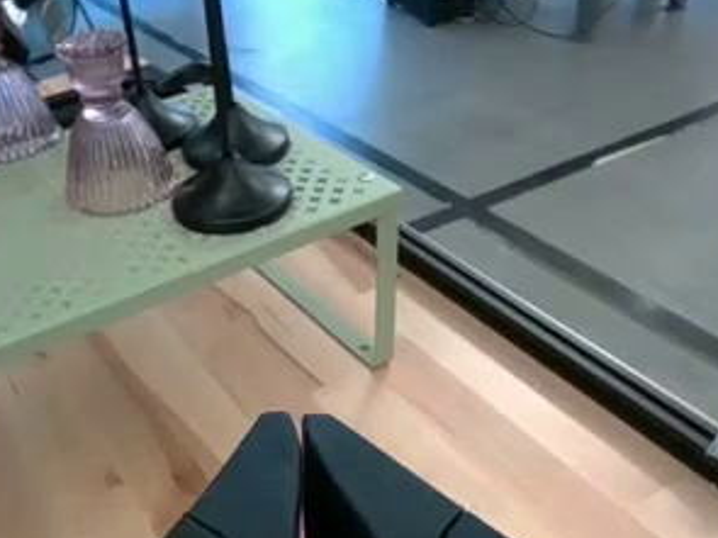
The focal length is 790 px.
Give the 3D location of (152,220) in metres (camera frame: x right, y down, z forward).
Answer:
(-0.118, -0.028, 0.440)

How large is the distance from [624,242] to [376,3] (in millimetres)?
2113

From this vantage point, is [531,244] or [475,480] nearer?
[475,480]

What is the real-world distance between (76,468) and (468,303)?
30.2 centimetres

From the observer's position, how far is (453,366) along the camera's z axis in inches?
21.33

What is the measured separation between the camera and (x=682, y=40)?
332.0 centimetres

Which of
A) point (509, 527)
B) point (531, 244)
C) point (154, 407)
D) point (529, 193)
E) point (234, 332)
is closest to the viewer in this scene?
point (509, 527)

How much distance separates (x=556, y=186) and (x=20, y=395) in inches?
83.20

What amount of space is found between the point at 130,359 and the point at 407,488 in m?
0.501

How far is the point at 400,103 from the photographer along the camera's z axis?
2.944 metres

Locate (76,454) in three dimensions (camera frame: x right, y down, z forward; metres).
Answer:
(-0.178, 0.117, 0.472)

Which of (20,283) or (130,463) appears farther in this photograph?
(130,463)

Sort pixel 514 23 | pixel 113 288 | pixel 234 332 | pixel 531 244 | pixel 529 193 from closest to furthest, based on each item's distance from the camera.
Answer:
1. pixel 113 288
2. pixel 234 332
3. pixel 531 244
4. pixel 529 193
5. pixel 514 23

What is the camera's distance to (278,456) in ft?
0.285

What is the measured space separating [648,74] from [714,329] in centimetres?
145.6

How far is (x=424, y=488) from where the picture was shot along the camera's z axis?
0.080 m

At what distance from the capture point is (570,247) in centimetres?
218.8

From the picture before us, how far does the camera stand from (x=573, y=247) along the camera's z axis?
218.8 centimetres

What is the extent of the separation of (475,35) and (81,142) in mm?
3192

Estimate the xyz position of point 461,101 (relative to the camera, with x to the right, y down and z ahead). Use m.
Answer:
(0.347, -0.592, 2.945)

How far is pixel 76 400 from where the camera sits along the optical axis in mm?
512

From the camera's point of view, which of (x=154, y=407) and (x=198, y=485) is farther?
(x=154, y=407)

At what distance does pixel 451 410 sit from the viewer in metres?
0.506
